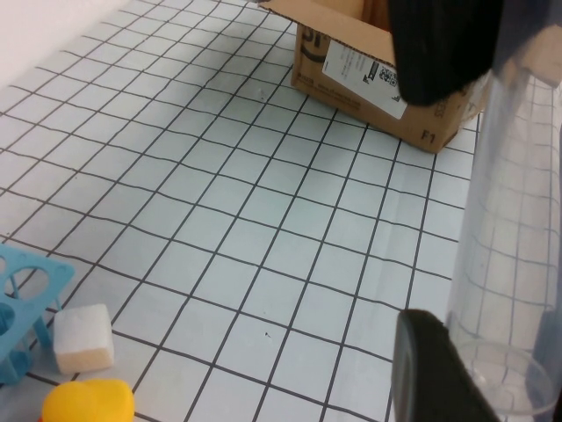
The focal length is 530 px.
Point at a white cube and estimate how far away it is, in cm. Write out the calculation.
Pixel: (83, 338)
Edge pixels: (78, 307), (86, 371)
Apparent size = sqrt((86 - 78)^2 + (371 - 307)^2) = 64 px
True size ≈ 4.2 cm
Depth = focal length * true size / apparent size = 530 * 4.2 / 64 = 34.8 cm
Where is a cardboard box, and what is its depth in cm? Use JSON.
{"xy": [386, 79], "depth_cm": 54.9}
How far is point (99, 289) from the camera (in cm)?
40.3
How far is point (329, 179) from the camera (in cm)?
53.4
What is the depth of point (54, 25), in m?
0.675
